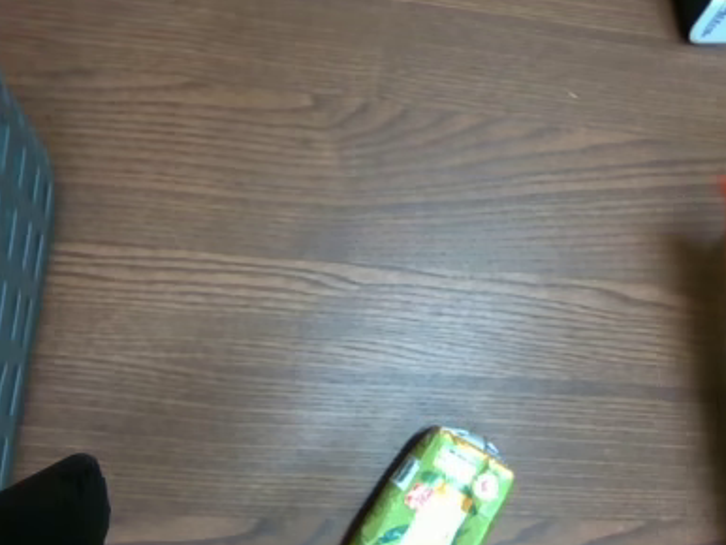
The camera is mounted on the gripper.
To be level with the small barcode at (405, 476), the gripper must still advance 20.0 cm.
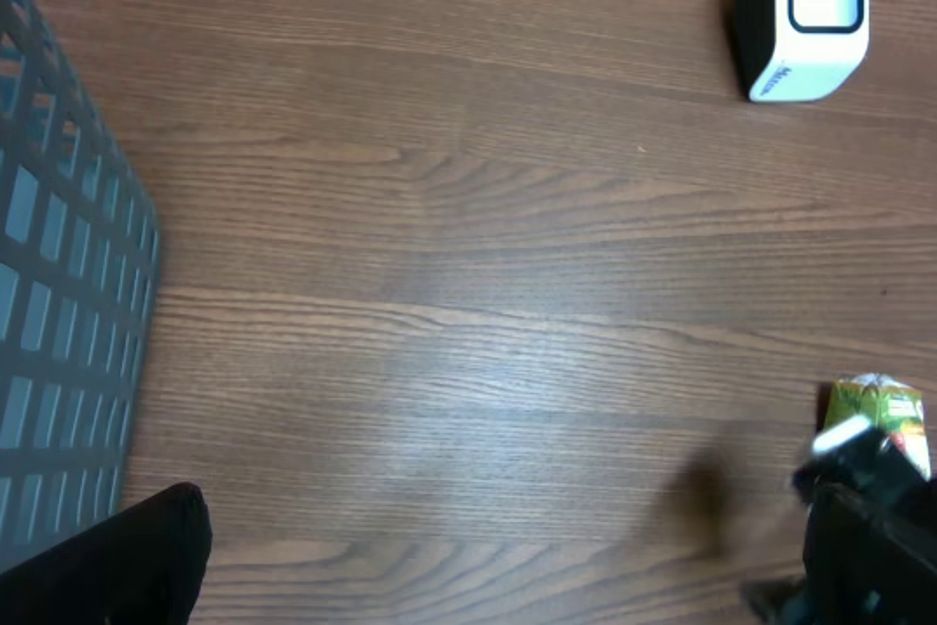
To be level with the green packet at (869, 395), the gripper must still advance 28.7 cm.
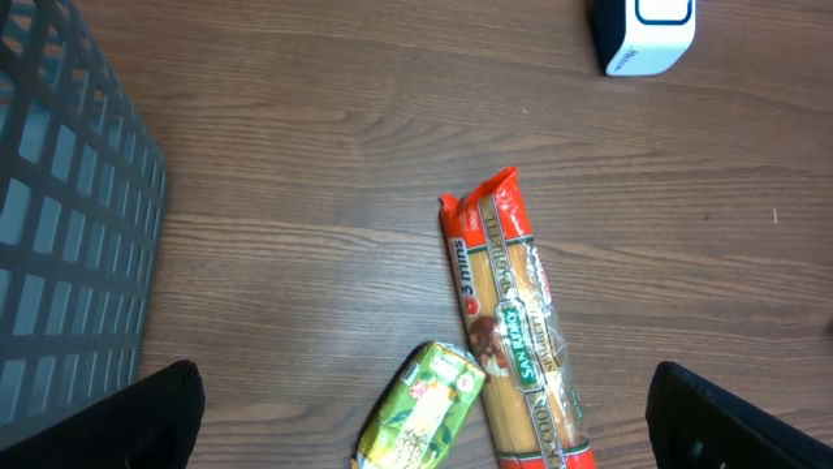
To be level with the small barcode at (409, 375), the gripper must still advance 20.0 cm.
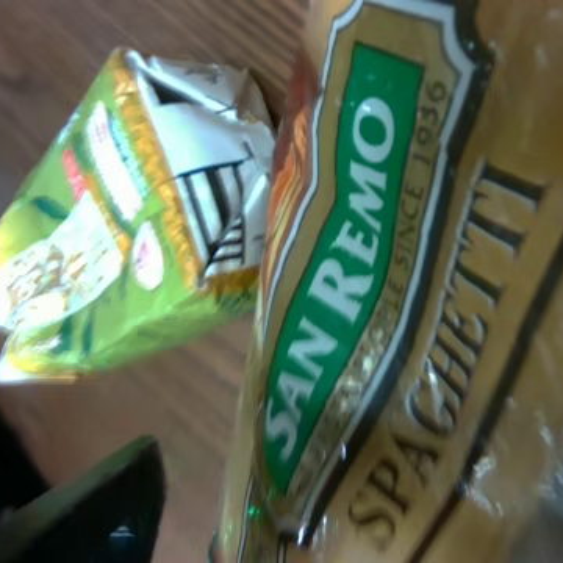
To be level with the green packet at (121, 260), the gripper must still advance 4.1 cm.
